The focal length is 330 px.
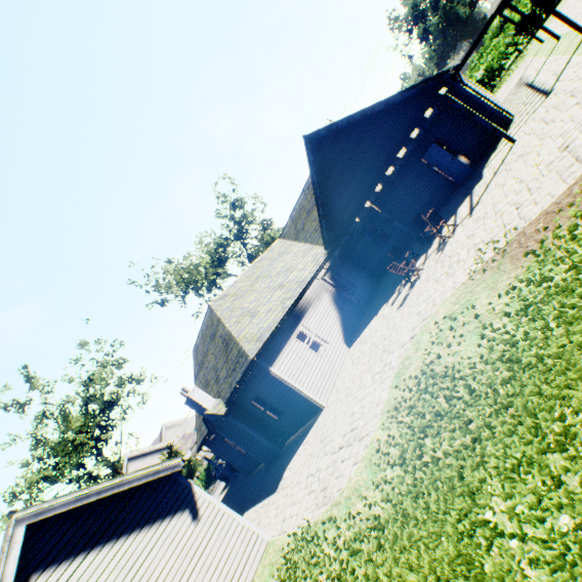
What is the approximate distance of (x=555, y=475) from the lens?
9.77ft

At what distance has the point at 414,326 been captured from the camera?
921 centimetres

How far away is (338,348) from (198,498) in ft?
27.4

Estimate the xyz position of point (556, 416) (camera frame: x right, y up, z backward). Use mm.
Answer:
(2830, -1335, -3343)

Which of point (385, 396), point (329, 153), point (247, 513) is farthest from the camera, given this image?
point (329, 153)

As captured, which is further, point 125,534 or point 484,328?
point 125,534

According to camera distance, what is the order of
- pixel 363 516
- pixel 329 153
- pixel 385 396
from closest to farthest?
pixel 363 516
pixel 385 396
pixel 329 153

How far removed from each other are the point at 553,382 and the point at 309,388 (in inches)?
399

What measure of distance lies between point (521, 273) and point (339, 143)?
13.4 meters

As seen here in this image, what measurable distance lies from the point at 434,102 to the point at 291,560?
56.5 ft

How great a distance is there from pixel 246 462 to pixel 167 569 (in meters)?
11.1

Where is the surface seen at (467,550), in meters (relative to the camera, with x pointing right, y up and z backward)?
(1.87, -2.75, -3.30)

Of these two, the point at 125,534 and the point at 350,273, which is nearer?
the point at 125,534

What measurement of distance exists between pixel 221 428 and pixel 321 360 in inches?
253

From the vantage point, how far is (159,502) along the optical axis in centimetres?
881

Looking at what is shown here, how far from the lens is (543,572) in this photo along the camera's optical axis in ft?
8.45

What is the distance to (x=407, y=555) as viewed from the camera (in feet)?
13.0

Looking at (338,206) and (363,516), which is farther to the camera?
(338,206)

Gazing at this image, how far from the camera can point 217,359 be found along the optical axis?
17406mm

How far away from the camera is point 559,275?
4.76m

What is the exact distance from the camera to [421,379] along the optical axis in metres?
6.79

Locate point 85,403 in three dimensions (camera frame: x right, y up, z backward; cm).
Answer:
(-1497, -822, -2413)

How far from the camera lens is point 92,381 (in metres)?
24.0
